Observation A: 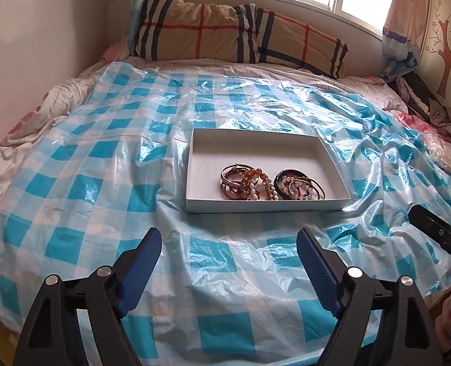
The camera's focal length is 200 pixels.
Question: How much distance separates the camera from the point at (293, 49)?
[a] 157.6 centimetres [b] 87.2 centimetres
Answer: [b] 87.2 centimetres

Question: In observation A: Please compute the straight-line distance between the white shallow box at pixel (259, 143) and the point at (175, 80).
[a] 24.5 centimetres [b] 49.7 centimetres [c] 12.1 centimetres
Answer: [b] 49.7 centimetres

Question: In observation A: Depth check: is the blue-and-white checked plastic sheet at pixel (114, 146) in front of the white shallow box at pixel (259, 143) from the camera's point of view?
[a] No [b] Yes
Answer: [b] Yes

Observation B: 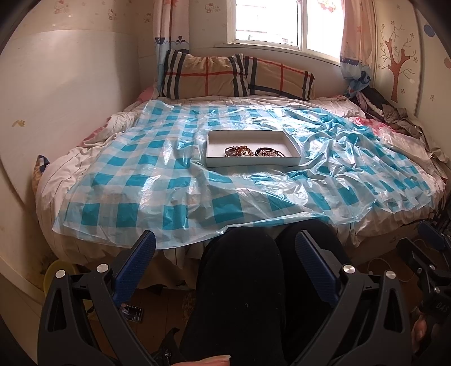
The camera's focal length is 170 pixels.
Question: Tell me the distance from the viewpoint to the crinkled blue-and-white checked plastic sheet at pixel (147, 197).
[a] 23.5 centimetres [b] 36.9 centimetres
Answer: [b] 36.9 centimetres

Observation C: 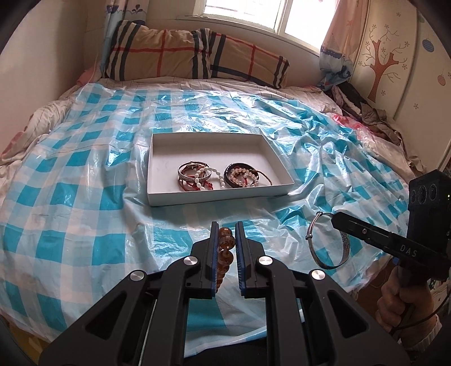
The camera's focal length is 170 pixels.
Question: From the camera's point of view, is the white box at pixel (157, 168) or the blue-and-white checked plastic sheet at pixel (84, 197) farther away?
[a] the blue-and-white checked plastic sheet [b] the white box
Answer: [b] the white box

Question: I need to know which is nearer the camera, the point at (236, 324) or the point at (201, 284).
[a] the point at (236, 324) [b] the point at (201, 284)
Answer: [b] the point at (201, 284)

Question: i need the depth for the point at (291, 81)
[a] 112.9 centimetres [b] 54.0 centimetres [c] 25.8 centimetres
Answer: [a] 112.9 centimetres

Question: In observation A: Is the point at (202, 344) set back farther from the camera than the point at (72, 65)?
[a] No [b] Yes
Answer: [a] No

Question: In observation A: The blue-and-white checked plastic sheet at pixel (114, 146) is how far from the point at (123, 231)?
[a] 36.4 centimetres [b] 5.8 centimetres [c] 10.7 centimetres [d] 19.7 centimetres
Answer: [d] 19.7 centimetres

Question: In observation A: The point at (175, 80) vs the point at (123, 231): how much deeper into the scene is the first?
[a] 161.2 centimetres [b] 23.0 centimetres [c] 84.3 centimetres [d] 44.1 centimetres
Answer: [d] 44.1 centimetres

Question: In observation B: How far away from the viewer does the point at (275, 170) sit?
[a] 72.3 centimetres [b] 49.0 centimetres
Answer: [b] 49.0 centimetres

